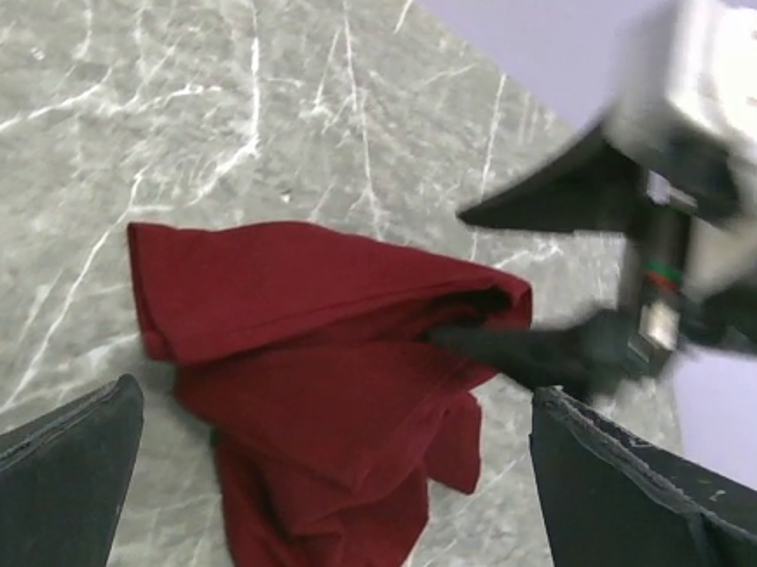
1. To get my fingers lined up with the red cloth located at (290, 325), which way and how far do I move sideways?
0.032 m to the left, roughly.
2. Tool tip moves 0.2 m along its heading. Still short of the red cloth located at (290, 325) afterwards? Return a boolean.
False
